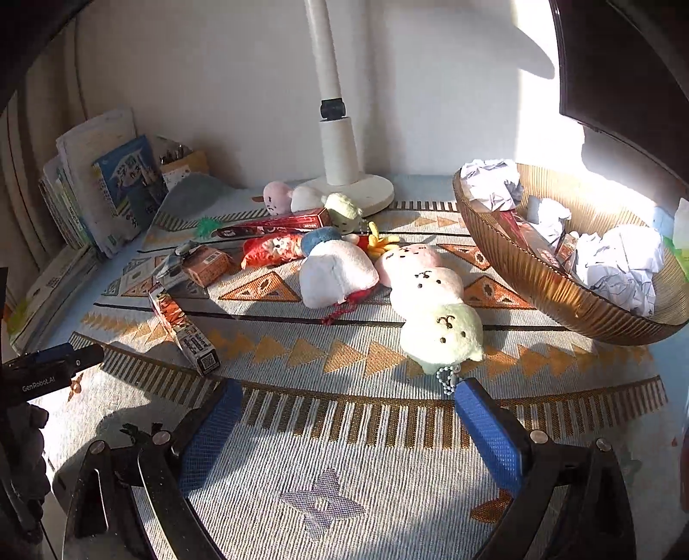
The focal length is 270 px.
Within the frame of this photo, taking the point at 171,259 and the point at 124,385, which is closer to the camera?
the point at 124,385

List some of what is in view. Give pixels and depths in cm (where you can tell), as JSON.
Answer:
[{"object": "amber bowl", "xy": [538, 275], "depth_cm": 11.6}, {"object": "blue cap", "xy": [319, 237], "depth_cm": 21.1}, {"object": "dark screen", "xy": [624, 64]}]

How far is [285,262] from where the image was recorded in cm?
25.7

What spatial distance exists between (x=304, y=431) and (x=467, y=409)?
0.091 metres

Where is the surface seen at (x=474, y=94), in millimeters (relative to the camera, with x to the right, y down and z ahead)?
(193, -318, 272)

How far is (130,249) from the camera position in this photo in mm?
389

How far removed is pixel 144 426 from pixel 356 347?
175 mm

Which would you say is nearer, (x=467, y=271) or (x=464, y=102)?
(x=467, y=271)

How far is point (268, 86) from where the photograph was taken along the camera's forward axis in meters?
0.314

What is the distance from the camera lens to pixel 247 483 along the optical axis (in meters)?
0.116

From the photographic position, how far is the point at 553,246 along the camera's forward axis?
18.4 centimetres

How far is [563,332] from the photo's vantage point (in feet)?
0.516

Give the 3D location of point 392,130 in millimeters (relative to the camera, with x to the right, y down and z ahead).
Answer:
(70, -275, 349)

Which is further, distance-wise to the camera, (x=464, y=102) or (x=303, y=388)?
(x=464, y=102)

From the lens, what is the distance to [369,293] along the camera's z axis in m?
0.199

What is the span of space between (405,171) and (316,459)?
0.424 m

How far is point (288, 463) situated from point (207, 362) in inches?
3.57

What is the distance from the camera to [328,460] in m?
0.125
